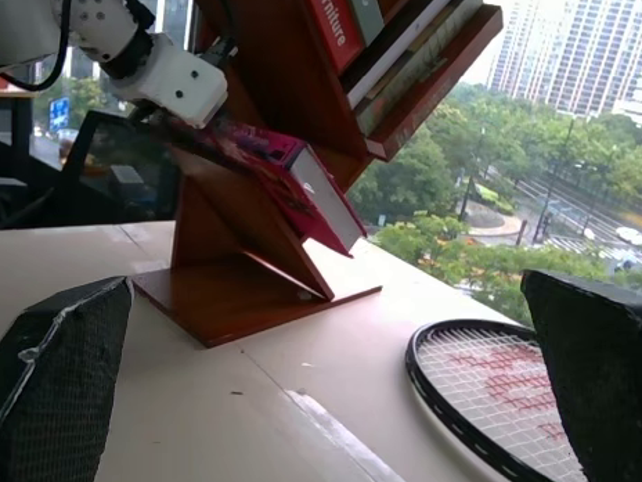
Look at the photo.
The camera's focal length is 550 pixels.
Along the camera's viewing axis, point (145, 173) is 39.9 inches out.
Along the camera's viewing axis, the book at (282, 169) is 16.0 inches out.
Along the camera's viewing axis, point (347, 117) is 20.1 inches out.
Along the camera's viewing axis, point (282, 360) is 20.0 inches out.
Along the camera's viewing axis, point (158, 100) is 15.9 inches out.
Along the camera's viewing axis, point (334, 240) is 19.6 inches out.
